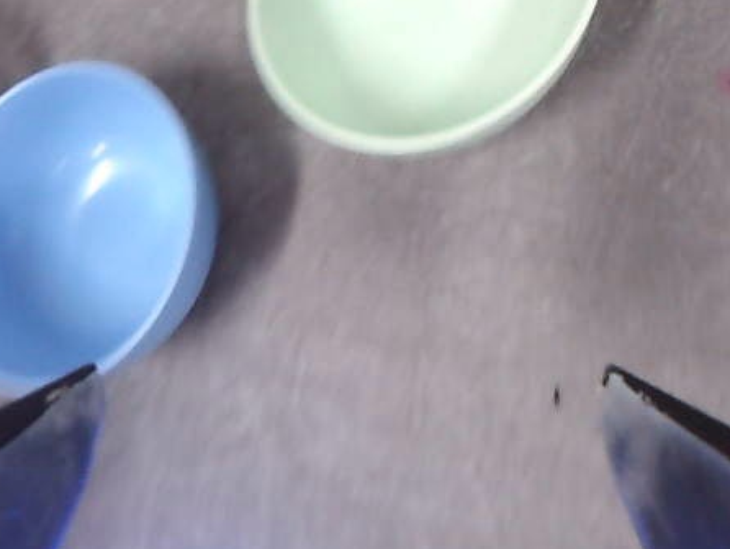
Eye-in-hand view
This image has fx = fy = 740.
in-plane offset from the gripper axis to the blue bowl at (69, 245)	Left: 14 cm / down: 6 cm.
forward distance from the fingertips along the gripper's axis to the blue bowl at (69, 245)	22 cm.
